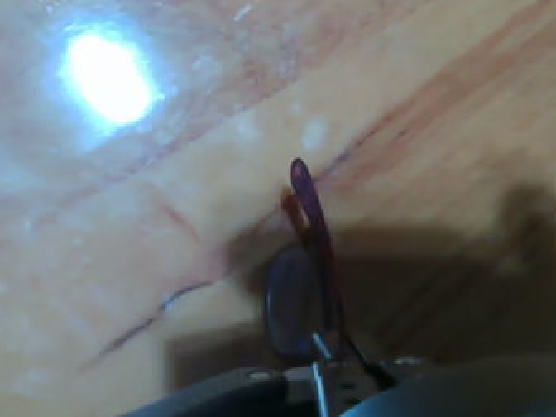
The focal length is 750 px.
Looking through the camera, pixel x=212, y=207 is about 0.328 meters away.
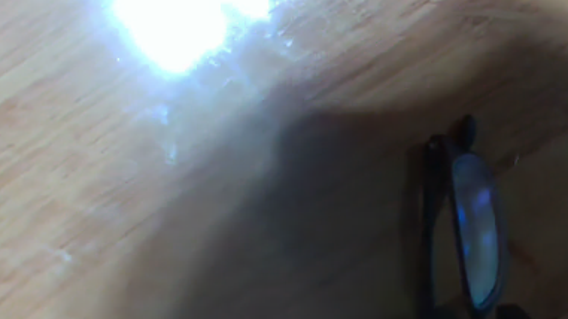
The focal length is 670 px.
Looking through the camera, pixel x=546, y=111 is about 0.215 meters away.
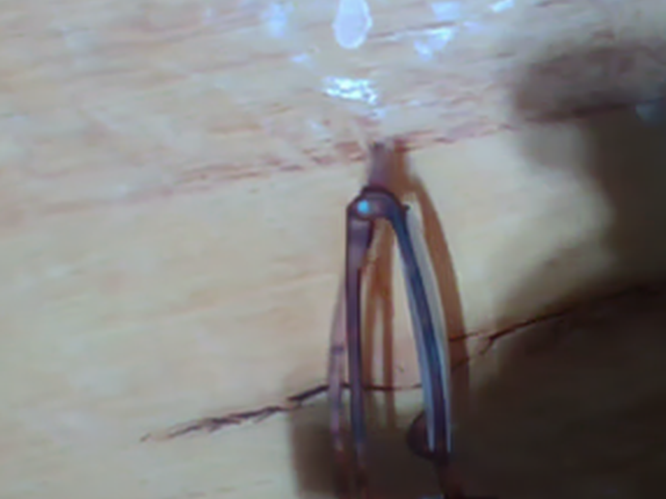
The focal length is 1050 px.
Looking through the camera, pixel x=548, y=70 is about 0.226 meters away.
